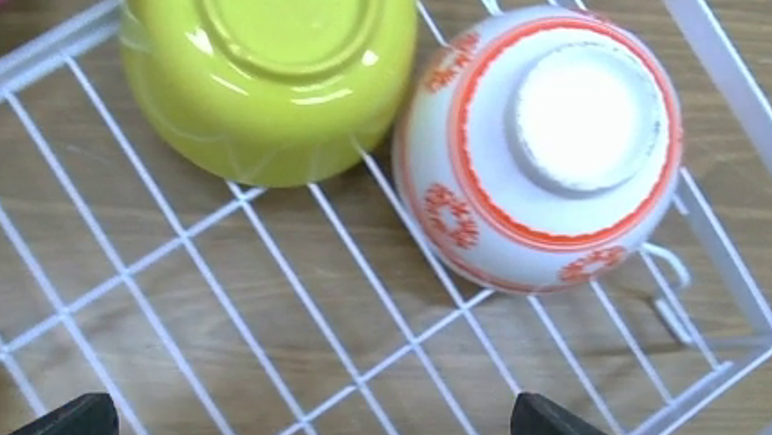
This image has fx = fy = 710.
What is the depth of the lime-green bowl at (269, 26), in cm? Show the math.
Actual size ≈ 10.1 cm
Edges: (119, 35), (417, 35)
Apparent size = 417 - 119 = 298 px
Depth = focal length · actual size / apparent size = 710 · 10.1 / 298 = 24.1 cm
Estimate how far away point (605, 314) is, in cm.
34.1
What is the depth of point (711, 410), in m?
0.347
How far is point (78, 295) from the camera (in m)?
0.306
